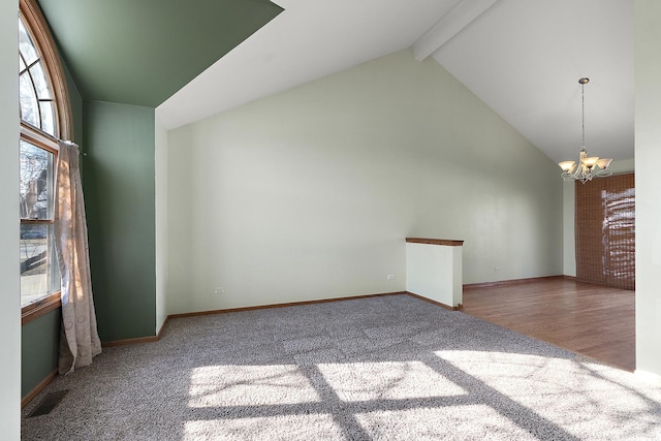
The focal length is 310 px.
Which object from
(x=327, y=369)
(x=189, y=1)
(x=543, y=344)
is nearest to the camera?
(x=189, y=1)

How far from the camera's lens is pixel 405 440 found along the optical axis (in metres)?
1.70

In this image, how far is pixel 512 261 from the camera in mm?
6254

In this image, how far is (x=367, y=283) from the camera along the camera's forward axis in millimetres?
5008

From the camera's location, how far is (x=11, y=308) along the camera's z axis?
3.43ft

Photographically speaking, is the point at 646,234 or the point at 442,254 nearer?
the point at 646,234

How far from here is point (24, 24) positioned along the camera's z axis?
2.10m

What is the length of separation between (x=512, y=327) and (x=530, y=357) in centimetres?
88

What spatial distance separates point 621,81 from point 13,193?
244 inches

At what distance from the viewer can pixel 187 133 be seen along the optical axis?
404cm

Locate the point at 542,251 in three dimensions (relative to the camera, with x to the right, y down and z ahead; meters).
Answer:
(4.45, 0.65, 6.58)

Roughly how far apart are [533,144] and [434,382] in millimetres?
6036

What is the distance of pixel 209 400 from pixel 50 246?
5.96ft

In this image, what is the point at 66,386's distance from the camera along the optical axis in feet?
7.59

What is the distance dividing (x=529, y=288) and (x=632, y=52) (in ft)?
12.5

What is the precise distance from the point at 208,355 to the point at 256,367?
548 mm

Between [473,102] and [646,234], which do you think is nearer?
[646,234]

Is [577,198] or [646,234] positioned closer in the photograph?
[646,234]

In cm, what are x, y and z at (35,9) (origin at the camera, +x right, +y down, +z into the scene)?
(-197, -141, 209)

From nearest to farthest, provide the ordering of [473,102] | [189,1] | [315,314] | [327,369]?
[189,1] → [327,369] → [315,314] → [473,102]

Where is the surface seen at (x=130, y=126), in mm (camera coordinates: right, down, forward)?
(-1959, -921, 3076)

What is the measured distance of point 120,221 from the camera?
10.0 feet

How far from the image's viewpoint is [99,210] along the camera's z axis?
299 cm
